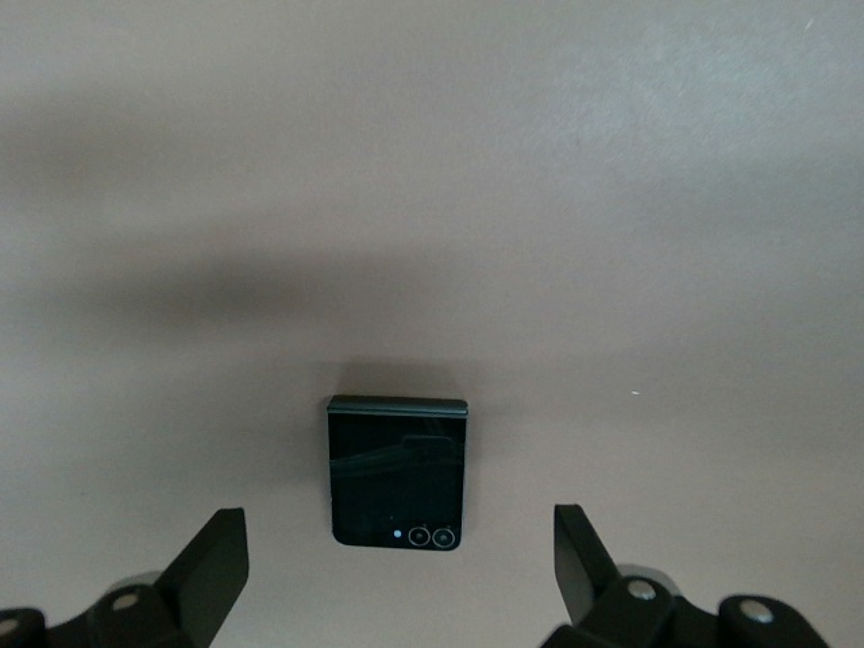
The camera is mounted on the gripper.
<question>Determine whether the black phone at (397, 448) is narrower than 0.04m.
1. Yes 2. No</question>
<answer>2. No</answer>
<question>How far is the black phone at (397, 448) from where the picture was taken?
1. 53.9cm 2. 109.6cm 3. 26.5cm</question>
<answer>3. 26.5cm</answer>
